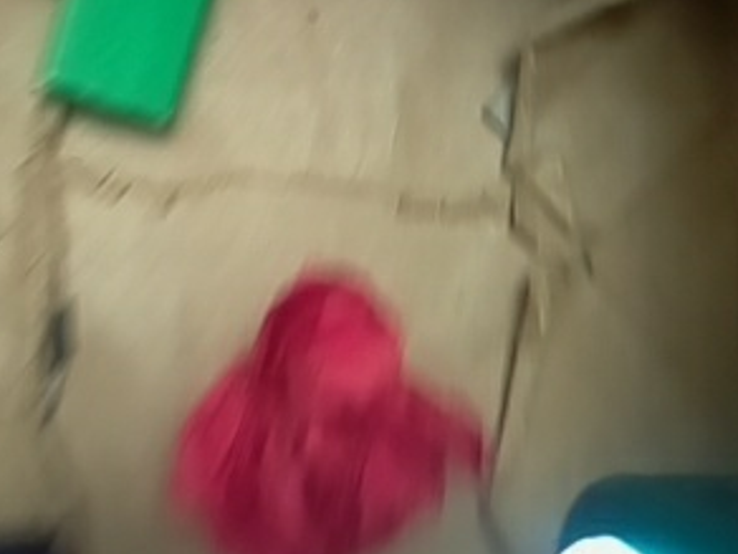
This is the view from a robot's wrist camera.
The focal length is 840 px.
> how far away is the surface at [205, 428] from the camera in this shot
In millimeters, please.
173 mm
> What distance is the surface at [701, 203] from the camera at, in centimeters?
20.4 cm
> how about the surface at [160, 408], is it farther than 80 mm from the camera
yep
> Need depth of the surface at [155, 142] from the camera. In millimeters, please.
183 mm
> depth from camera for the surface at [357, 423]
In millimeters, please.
162 mm
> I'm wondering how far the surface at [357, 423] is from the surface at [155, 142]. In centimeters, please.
7.6 cm
